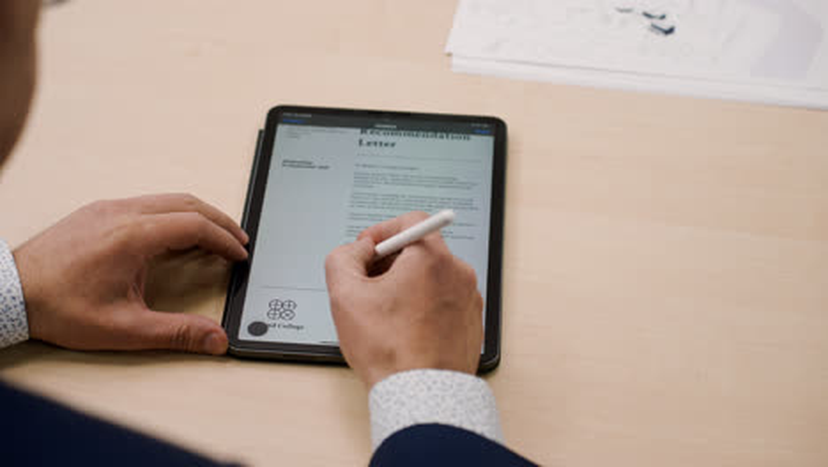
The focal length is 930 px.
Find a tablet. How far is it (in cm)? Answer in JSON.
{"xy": [351, 199], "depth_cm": 62.9}
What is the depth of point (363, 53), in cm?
73.5
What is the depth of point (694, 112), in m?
0.69
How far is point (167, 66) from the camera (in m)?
0.73
